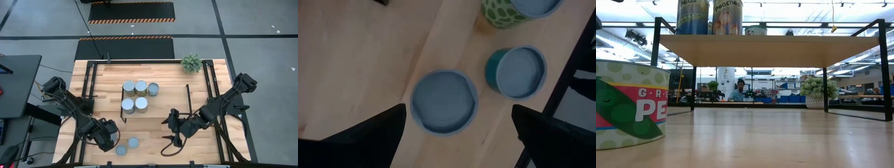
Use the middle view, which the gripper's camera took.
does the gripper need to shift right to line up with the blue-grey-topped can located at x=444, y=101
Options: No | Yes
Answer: No
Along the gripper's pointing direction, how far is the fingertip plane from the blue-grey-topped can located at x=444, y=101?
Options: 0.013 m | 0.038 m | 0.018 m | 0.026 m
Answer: 0.038 m
